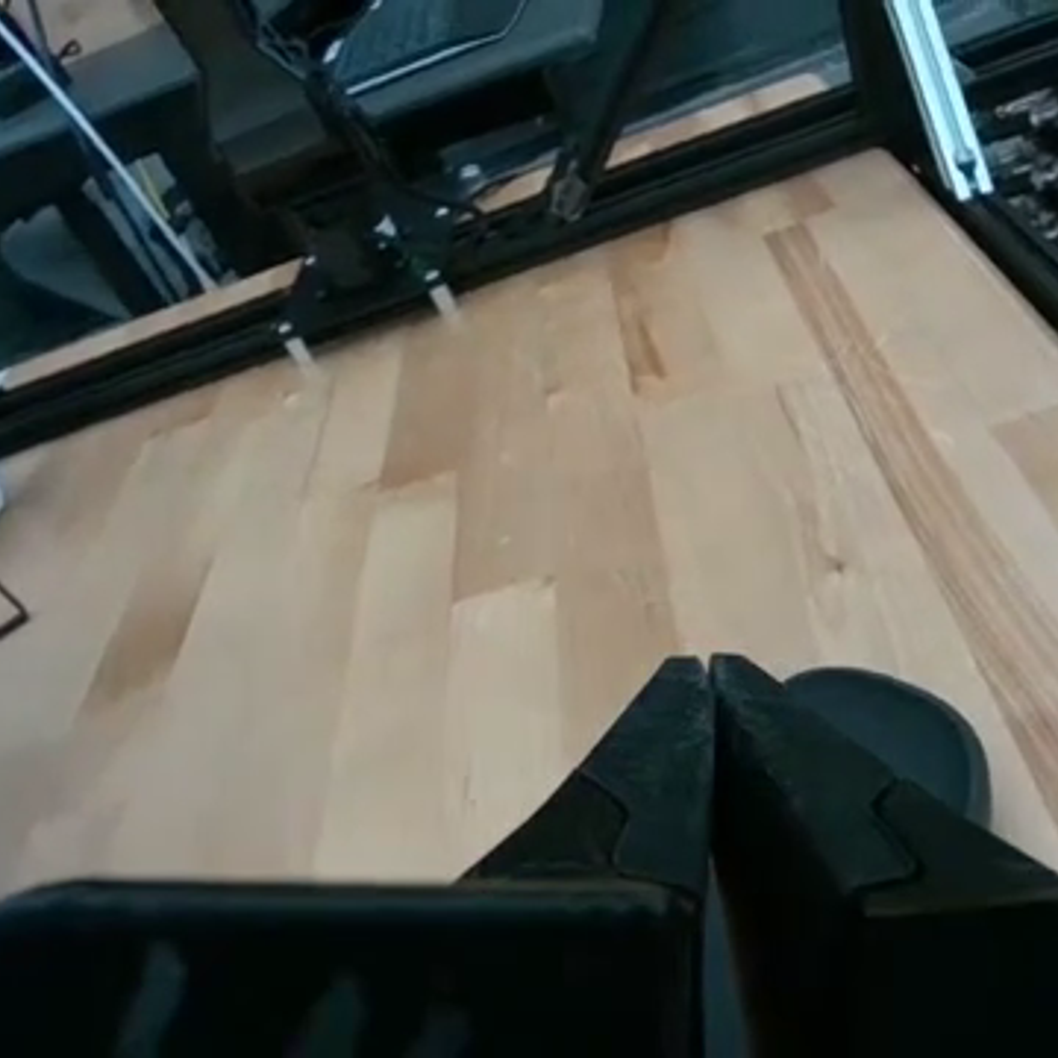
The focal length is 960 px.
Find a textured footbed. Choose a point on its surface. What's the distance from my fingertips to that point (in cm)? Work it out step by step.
Where the fingertips would meet: pixel (708, 705), depth ≈ 11.0 cm
Textured footbed: pixel (889, 715), depth ≈ 26.2 cm
Ahead = object depth - fingertip depth = 26.2 - 11.0 = 15.2 cm
Right of the fingertips ≈ 6.4 cm
Down from the fingertips ≈ 2.9 cm
Total distance = sqrt(ahead^2 + right^2 + down^2) = sqrt(15.2^2 + 6.4^2 + 2.9^2) = 16.7 cm
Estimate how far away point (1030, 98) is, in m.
0.611
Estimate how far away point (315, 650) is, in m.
0.419
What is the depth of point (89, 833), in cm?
38.0
